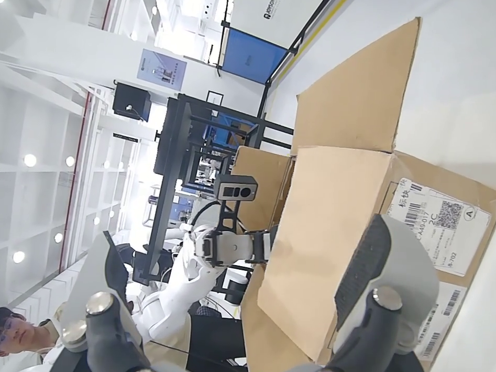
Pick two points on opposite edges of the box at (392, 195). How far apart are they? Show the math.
Physical size ≈ 38.8 cm
Edges: (252, 205), (493, 189)
Size in the image = sqrt((493 - 252)^2 + (205 - 189)^2) = 242 px
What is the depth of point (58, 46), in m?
3.285
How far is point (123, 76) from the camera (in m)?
3.466
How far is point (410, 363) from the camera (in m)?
0.074
